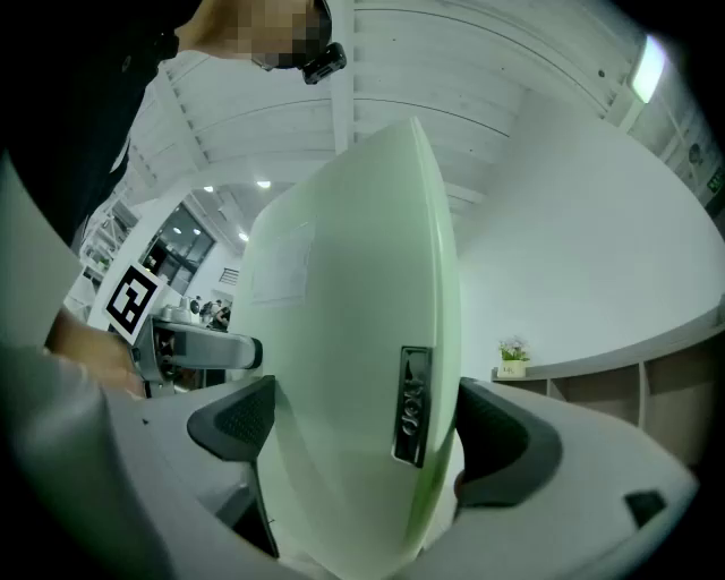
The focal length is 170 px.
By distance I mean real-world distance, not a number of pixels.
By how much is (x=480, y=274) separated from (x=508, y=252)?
0.310 metres

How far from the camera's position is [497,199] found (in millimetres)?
1015

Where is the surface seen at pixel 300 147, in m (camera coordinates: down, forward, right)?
(-1.413, 1.363, -0.610)

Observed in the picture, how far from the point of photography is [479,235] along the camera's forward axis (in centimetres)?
124.9

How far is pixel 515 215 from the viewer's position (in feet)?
2.681

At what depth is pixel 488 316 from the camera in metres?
0.981

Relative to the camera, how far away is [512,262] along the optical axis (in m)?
0.830

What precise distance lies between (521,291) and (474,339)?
0.502 m

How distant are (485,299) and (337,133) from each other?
173.2 cm

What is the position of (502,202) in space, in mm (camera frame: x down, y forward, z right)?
(-639, 962, 1023)

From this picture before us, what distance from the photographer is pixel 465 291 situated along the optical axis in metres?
1.360

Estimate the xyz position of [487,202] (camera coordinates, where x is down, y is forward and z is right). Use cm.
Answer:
(-73.3, 115.4, 105.1)

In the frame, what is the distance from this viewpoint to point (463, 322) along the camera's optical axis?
4.156 ft

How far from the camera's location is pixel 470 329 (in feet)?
3.796

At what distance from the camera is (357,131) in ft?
3.903
